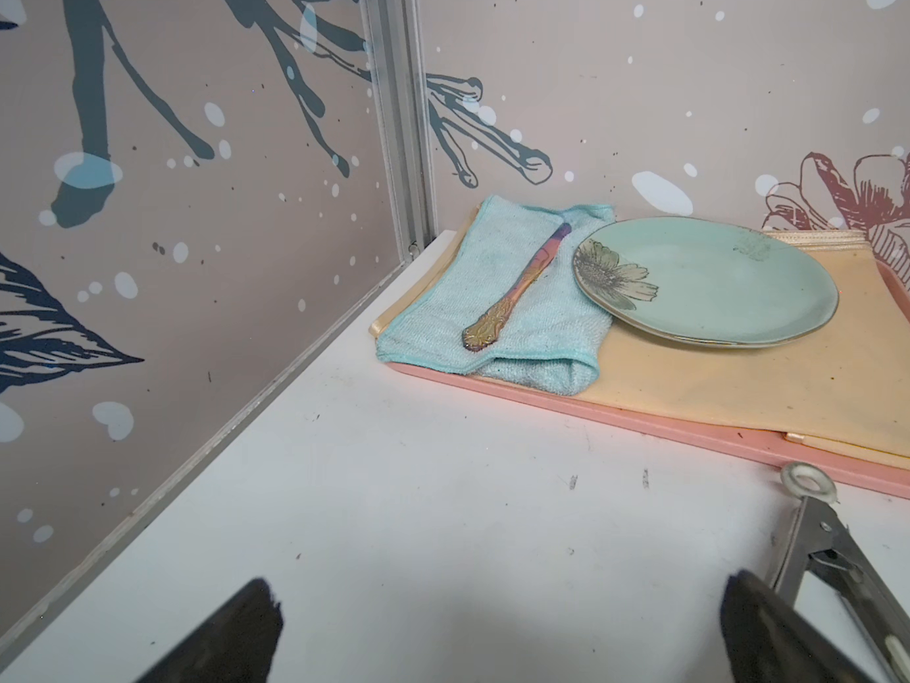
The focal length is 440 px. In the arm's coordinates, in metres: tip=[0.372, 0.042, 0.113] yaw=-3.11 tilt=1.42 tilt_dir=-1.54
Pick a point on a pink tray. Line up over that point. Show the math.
Pink tray: at (889, 475)
Where the gripper would land: below the picture
Error right in the picture ≈ 0.207 m
Error up in the picture ≈ 0.103 m
Picture right, in the arm's axes = (cos(yaw), sin(yaw)) = (cos(-3.11), sin(-3.11)) = (-1.000, -0.032)
Picture up, in the arm's axes = (-sin(yaw), cos(yaw)) = (0.032, -1.000)
Move = error right × picture right + error up × picture up = 0.207 × (-1.000, -0.032) + 0.103 × (0.032, -1.000) = (-0.204, -0.110) m
New position = tip + move = (0.372, 0.042) + (-0.204, -0.110) = (0.168, -0.068) m
Length of the move = √((-0.204)² + (-0.110)²) = 0.232 m
Lined up already (within 0.02 m)? 0.232 ≥ 0.02, so no
